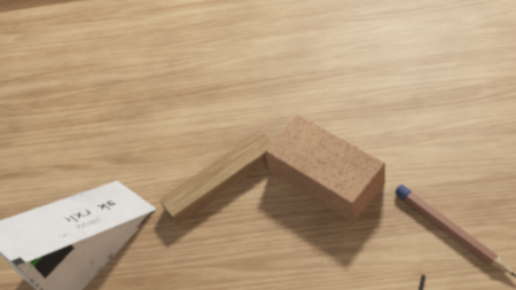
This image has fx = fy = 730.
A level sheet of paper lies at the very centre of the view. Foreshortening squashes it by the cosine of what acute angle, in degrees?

35°

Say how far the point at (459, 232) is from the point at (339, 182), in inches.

4 inches

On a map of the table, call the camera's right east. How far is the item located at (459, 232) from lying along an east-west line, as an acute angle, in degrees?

47°

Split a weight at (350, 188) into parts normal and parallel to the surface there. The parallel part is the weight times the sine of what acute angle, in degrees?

0°

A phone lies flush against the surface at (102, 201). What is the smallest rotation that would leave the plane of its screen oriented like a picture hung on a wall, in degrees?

52°

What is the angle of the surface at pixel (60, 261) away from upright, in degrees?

0°

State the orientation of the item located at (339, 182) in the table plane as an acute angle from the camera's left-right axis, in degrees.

39°

